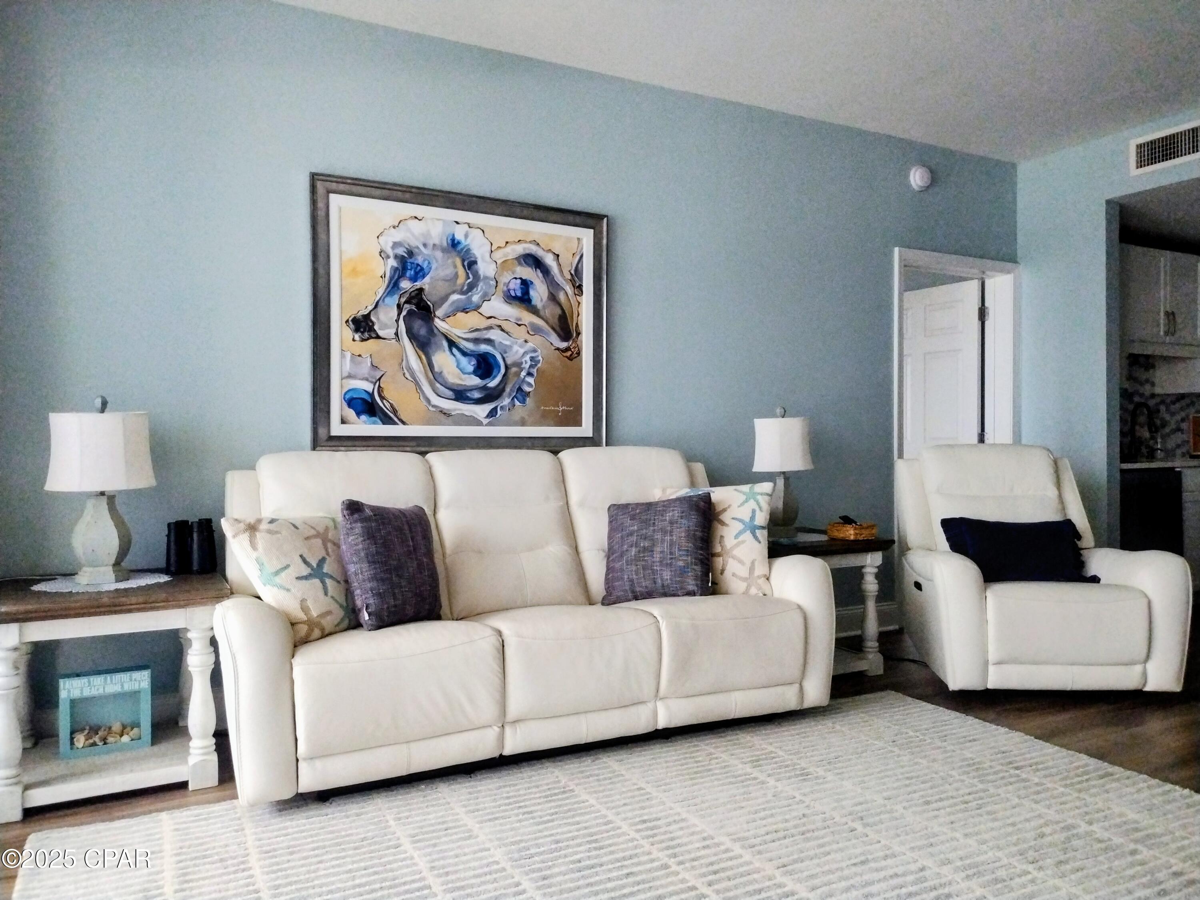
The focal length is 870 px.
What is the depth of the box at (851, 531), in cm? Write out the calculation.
Edge pixels: (826, 530), (876, 531)
Physical span: about 23.1 cm
Apparent span = sqrt((876 - 826)^2 + (531 - 530)^2) = 50 px
Depth = focal length * physical span / apparent span = 870 * 23.1 / 50 = 401.9 cm
